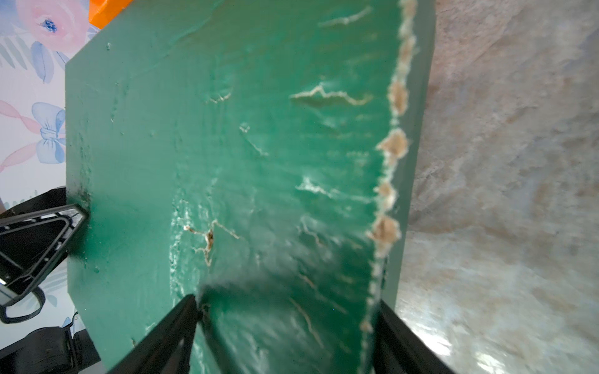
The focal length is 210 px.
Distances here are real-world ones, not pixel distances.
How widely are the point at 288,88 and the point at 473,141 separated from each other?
0.15m

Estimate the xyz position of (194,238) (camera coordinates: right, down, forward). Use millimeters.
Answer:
(-45, 23, 102)

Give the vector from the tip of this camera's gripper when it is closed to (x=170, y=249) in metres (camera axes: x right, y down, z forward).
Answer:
(-0.063, -0.019, 0.019)

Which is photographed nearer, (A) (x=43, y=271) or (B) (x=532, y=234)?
(B) (x=532, y=234)

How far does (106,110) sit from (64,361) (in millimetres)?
451

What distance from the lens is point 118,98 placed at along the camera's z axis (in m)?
0.15

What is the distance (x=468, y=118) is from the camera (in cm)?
14.4

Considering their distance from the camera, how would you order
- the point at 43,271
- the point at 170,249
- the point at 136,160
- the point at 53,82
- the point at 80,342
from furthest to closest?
the point at 53,82
the point at 80,342
the point at 43,271
the point at 136,160
the point at 170,249

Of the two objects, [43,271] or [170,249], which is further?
[43,271]

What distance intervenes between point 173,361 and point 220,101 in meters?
0.09

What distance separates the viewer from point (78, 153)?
0.21 metres

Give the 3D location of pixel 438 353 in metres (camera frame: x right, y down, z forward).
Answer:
(0.109, 0.111, 0.150)

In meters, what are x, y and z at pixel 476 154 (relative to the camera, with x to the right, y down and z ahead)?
(0.128, -0.021, 0.141)

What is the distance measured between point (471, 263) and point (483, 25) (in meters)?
0.15

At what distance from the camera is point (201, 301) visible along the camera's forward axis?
0.345 ft

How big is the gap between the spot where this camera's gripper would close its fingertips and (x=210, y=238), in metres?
0.04

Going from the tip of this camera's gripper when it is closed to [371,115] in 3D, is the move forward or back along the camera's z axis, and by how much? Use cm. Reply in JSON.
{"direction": "back", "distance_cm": 4.2}

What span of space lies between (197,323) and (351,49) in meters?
0.11

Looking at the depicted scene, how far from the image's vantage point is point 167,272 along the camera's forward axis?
119 millimetres

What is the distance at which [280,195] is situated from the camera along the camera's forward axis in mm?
69

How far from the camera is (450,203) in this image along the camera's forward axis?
0.15 meters

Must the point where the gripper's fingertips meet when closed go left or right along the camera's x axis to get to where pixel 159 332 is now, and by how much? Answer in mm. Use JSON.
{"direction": "left", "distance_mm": 43}

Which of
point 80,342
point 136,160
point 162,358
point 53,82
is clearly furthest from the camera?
point 53,82

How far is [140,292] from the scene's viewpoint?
5.41 inches

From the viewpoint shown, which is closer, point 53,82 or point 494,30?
point 494,30

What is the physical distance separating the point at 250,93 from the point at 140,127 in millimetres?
98

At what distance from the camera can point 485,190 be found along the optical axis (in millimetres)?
138
